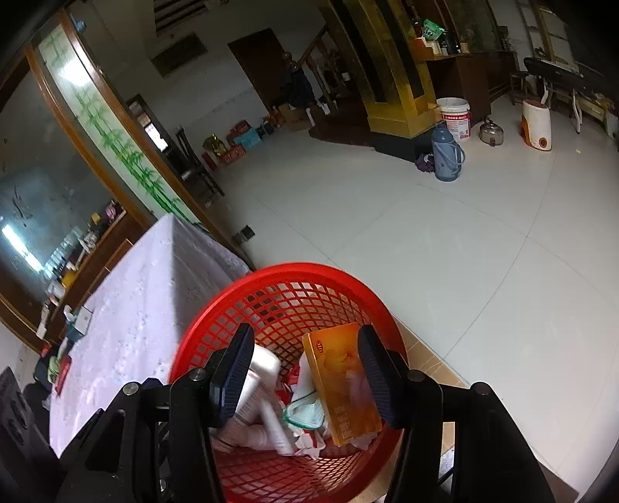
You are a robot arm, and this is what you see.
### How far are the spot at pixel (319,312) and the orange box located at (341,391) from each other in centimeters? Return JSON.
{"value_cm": 8.3}

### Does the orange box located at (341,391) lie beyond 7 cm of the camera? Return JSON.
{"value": true}

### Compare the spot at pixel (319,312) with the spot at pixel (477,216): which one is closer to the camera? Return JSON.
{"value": "spot at pixel (319,312)"}

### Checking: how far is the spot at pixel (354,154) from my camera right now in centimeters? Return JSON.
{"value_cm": 200.8}

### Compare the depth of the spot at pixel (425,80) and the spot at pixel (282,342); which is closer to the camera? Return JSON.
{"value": "spot at pixel (282,342)"}

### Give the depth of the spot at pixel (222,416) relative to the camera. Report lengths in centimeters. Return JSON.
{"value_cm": 6.6}

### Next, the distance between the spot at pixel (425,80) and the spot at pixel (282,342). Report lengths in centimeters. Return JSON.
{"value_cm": 197.7}

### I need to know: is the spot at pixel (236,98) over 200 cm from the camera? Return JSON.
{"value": true}

